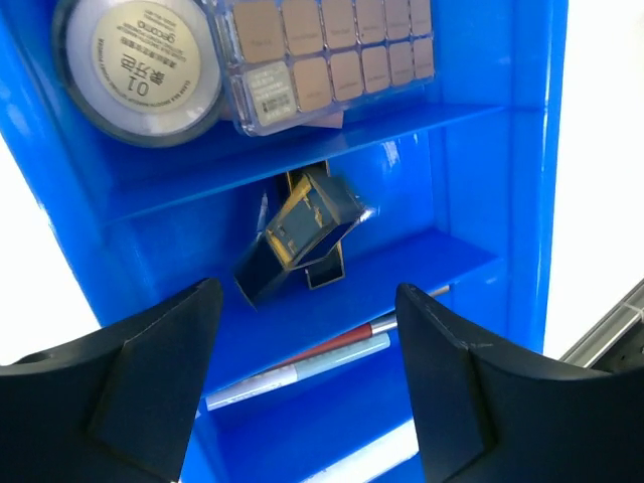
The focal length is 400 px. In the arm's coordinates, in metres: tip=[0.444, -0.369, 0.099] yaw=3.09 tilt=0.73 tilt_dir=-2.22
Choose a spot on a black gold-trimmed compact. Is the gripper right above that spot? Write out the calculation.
Black gold-trimmed compact: pixel (302, 235)
Where the gripper would land: (266, 254)
Error right in the image ≈ 0.012 m
Error up in the image ≈ 0.012 m
Image right, in the arm's axes = (cos(yaw), sin(yaw)) = (cos(3.09), sin(3.09)) = (-0.999, 0.052)
Image up, in the arm's axes = (-sin(yaw), cos(yaw)) = (-0.052, -0.999)
Move = error right * image right + error up * image up = 0.012 * (-0.999, 0.052) + 0.012 * (-0.052, -0.999) = (-0.013, -0.011) m
New position = tip + move = (0.444, -0.369) + (-0.013, -0.011) = (0.431, -0.380) m
Distance to move = sqrt((-0.013)^2 + (-0.011)^2) = 0.017 m
Lined up (within 0.02 m)? 0.017 < 0.02, so yes
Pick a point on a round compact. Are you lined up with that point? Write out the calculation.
Round compact: pixel (142, 60)
Where the gripper would land: (266, 254)
Error right in the image ≈ -0.045 m
Error up in the image ≈ 0.082 m
Image right, in the arm's axes = (cos(yaw), sin(yaw)) = (cos(3.09), sin(3.09)) = (-0.999, 0.052)
Image up, in the arm's axes = (-sin(yaw), cos(yaw)) = (-0.052, -0.999)
Move = error right * image right + error up * image up = -0.045 * (-0.999, 0.052) + 0.082 * (-0.052, -0.999) = (0.041, -0.084) m
New position = tip + move = (0.444, -0.369) + (0.041, -0.084) = (0.485, -0.453) m
Distance to move = sqrt(0.041^2 + (-0.084)^2) = 0.093 m
Lined up (within 0.02 m)? 0.093 >= 0.02, so no
